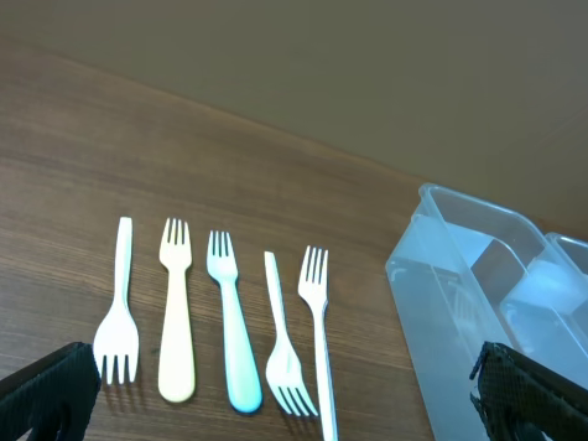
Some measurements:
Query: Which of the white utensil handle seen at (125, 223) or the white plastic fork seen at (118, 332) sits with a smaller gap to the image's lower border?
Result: the white plastic fork
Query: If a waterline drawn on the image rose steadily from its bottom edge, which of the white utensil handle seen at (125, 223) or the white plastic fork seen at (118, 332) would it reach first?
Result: the white plastic fork
